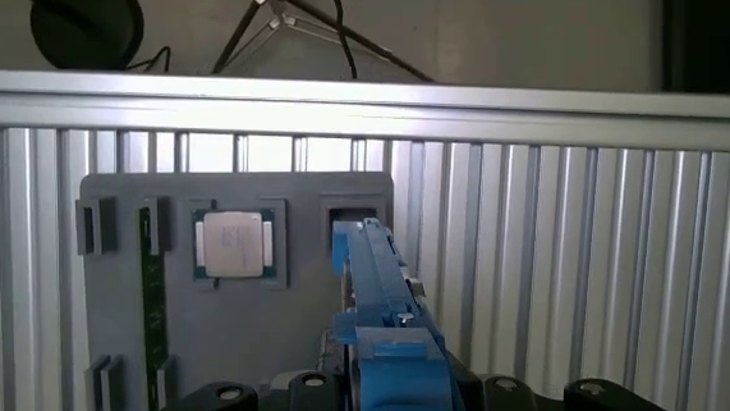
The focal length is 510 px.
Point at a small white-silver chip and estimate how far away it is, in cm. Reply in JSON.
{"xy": [232, 252], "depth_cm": 32.4}
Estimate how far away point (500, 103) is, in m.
0.346
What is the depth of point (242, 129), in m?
0.341
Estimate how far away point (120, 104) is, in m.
0.339
